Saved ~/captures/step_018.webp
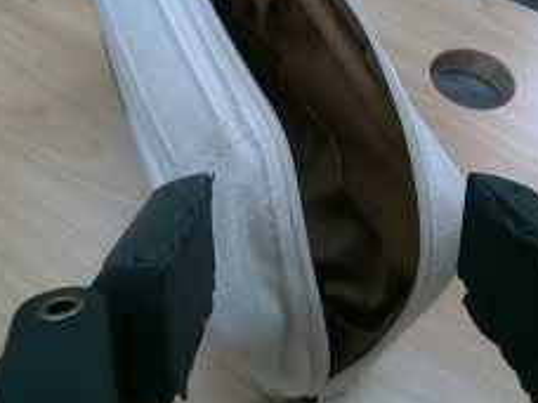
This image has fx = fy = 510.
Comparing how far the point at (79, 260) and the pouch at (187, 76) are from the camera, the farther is the point at (79, 260).
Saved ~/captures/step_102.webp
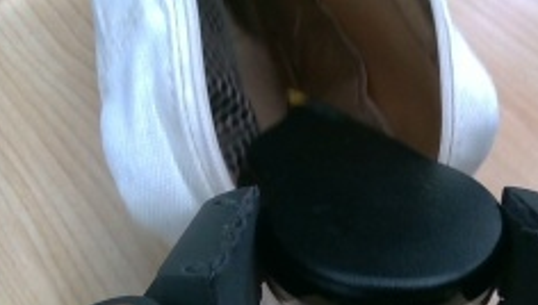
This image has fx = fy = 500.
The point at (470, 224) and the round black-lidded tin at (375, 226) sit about 0.7 inches from each other.
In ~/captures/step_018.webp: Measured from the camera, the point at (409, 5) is 12.6 inches away.
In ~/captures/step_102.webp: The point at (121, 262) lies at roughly 7.6 inches from the camera.
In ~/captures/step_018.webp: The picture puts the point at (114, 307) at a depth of 2.8 inches.
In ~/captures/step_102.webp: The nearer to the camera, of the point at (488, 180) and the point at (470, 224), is the point at (470, 224).
